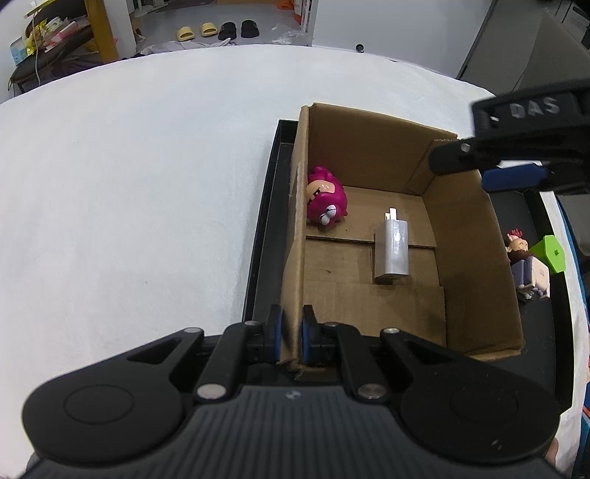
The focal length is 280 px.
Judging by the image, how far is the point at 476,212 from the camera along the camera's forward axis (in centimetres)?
18.8

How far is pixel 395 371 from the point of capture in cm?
7.7

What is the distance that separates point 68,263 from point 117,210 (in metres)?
0.086

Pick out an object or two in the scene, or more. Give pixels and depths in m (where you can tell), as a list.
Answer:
- pink toy (326,201): 0.226 m
- little doll (523,254): 0.247 m
- white charger (391,252): 0.212 m
- black tray (263,236): 0.257 m
- cardboard box (476,258): 0.187 m
- green block (553,254)

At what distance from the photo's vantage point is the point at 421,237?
250 mm

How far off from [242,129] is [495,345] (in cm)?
35.5

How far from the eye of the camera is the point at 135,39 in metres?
1.303

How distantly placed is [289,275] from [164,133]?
287mm

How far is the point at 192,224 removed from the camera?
264 millimetres

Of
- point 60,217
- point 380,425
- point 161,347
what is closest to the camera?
point 380,425

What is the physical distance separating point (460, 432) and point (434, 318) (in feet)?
0.659

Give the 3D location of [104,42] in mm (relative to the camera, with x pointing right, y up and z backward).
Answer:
(-762, 831, -705)

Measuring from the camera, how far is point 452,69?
1210 mm

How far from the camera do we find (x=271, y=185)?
0.284m

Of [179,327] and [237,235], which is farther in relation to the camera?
[237,235]

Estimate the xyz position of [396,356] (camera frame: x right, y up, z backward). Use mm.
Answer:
(35, -37, -78)

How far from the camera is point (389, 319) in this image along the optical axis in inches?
8.42

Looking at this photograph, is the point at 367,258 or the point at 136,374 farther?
the point at 367,258
